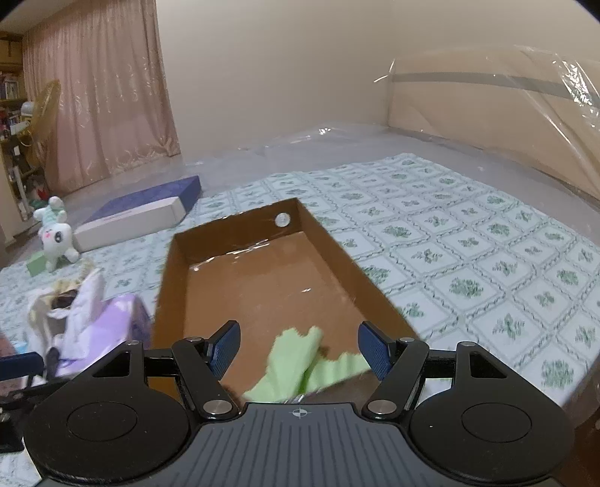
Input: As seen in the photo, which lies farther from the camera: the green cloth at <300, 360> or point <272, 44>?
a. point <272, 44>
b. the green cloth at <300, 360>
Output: a
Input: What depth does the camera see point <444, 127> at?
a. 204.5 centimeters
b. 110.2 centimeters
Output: b
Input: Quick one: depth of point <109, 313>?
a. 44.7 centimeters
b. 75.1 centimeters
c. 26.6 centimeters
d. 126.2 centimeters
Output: c
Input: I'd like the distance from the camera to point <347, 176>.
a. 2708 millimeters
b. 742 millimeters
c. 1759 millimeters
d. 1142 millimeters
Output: b
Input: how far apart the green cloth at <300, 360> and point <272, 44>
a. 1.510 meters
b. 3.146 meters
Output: a
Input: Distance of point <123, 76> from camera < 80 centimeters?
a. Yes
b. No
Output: b
